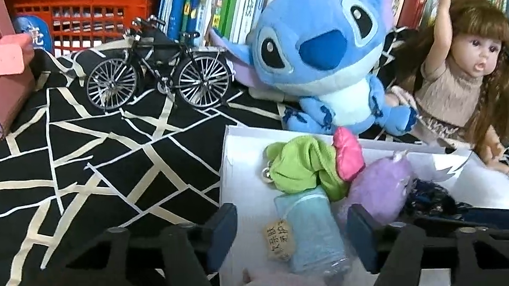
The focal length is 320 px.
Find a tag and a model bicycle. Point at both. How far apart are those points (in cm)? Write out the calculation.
Tag: pixel (278, 240), depth: about 21.7 cm
Model bicycle: pixel (158, 72), depth: about 34.7 cm
Offset in the image plane: about 20.7 cm
Depth offset = 34.7 - 21.7 = 13.0 cm
Straight-line distance = sqrt(offset in the image plane^2 + depth offset^2) = sqrt(20.7^2 + 13.0^2) = 24.4 cm
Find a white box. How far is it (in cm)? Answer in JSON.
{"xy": [249, 145], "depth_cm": 29.9}
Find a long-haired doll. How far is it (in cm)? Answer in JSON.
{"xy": [468, 76], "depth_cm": 37.8}
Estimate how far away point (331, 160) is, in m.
0.234
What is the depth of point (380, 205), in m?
0.209
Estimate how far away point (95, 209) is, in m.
0.207
